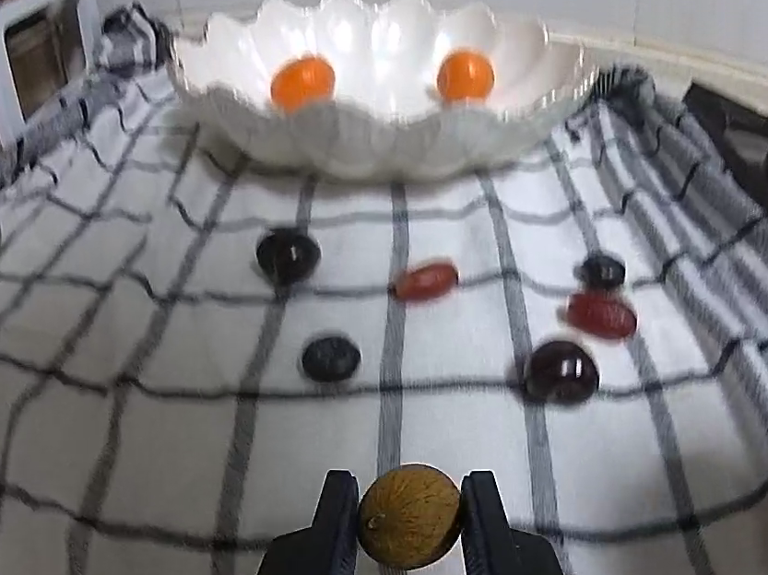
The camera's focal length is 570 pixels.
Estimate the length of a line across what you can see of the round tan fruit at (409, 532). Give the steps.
Physical size ≈ 2.2 cm
Opposite edges: (409, 463), (409, 570)
Apparent size = 570 − 463 = 107 px
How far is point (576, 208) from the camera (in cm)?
30.3
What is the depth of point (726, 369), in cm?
22.3
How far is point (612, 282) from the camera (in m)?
0.262
